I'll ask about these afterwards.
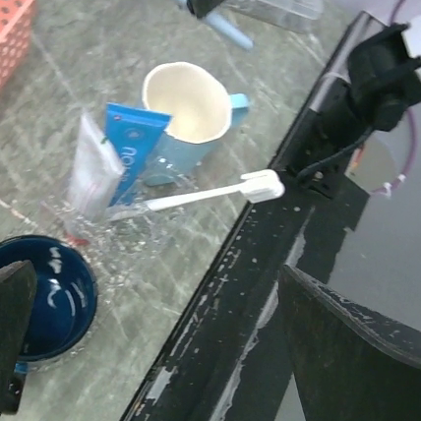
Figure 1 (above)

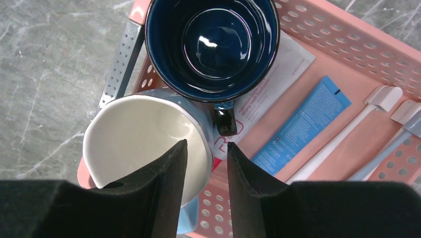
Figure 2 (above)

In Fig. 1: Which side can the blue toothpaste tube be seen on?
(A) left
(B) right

(A) left

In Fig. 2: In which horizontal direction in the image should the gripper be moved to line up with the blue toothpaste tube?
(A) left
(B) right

(B) right

